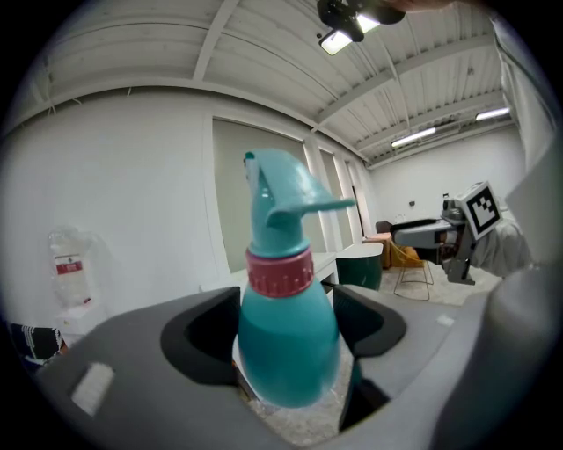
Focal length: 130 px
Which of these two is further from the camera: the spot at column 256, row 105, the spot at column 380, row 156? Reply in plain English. Between the spot at column 256, row 105 and the spot at column 380, row 156, the greater distance from the camera belongs to the spot at column 380, row 156.
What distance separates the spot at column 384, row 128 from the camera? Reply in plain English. The range from the camera to the spot at column 384, row 128 is 227 centimeters.
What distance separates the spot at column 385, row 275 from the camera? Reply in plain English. The spot at column 385, row 275 has a depth from the camera of 173 centimeters.
